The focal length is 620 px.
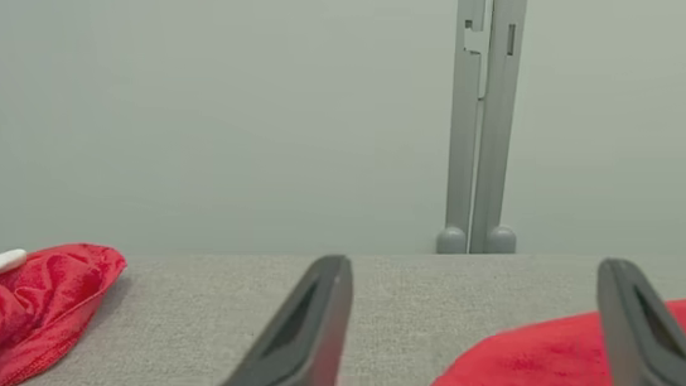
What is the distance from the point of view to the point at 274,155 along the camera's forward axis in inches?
30.49

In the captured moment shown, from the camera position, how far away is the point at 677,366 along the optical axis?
7.4 cm

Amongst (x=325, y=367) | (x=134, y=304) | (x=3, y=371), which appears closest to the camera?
(x=325, y=367)

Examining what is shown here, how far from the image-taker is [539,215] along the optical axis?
0.800m

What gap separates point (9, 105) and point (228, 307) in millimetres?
487

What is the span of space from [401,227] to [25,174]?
447 mm

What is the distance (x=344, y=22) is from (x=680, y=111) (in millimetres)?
434

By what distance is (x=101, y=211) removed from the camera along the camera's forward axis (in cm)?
80.5

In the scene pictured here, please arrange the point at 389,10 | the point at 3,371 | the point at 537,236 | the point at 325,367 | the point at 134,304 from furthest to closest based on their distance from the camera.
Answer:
the point at 537,236 → the point at 389,10 → the point at 134,304 → the point at 3,371 → the point at 325,367

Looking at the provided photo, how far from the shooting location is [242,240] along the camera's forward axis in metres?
0.818

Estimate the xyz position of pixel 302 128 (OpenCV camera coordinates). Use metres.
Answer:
(-0.045, -0.077, 0.762)

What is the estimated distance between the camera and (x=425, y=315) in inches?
15.02

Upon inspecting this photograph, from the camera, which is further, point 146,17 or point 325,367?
point 146,17

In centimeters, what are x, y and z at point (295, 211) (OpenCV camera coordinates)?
(-5.7, 2.4, 80.3)

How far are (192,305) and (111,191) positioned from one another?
0.429 metres

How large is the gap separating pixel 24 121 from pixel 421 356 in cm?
60.4

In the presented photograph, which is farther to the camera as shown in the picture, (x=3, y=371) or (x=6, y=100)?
(x=6, y=100)

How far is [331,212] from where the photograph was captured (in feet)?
2.631

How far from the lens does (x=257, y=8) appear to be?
0.712m

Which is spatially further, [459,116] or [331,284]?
[459,116]

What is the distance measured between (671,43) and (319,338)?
2.517ft

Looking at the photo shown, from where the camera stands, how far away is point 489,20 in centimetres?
71.2

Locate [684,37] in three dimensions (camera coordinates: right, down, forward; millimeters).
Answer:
(414, -194, 704)
